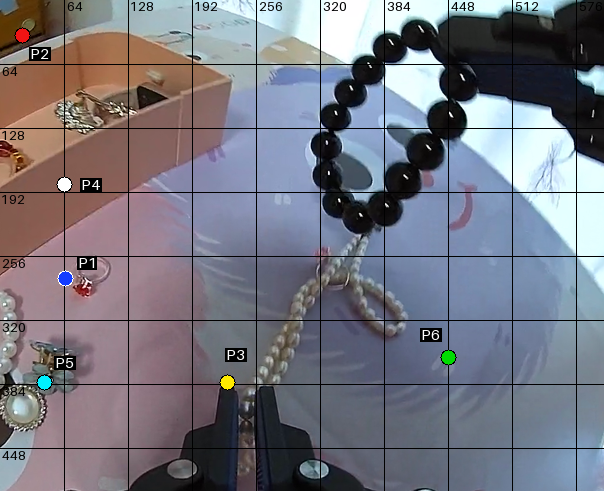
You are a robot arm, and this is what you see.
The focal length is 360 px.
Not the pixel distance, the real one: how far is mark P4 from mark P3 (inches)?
4.5 in
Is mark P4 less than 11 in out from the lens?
yep
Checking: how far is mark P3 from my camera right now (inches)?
5.3 in
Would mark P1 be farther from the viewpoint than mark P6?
nope
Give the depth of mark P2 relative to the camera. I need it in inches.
19.8 in
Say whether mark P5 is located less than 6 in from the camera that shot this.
yep
